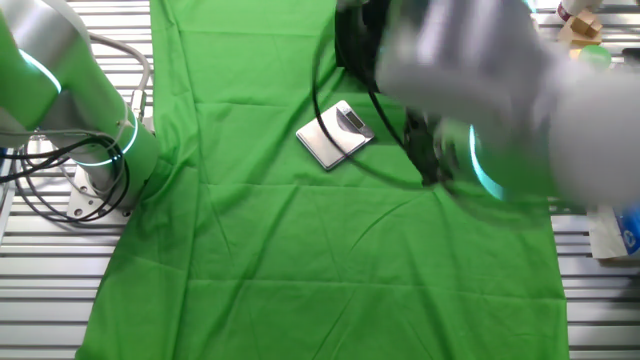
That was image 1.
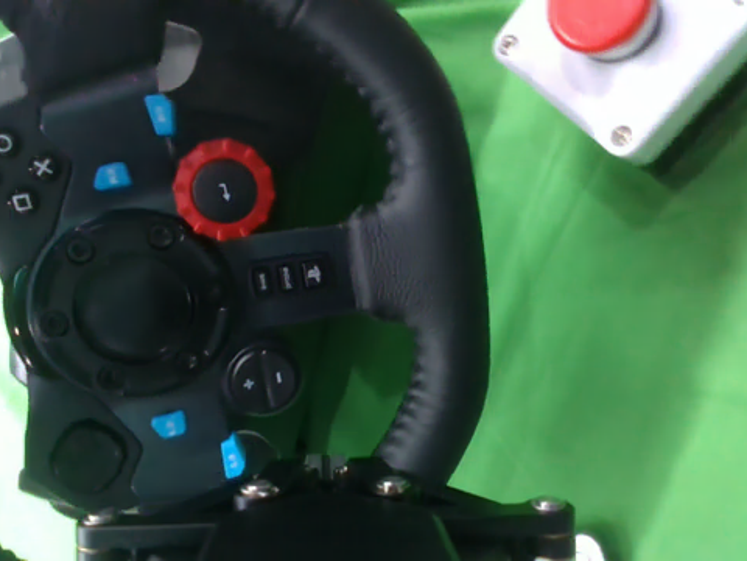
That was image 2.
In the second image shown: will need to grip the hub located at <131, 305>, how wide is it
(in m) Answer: 0.07 m
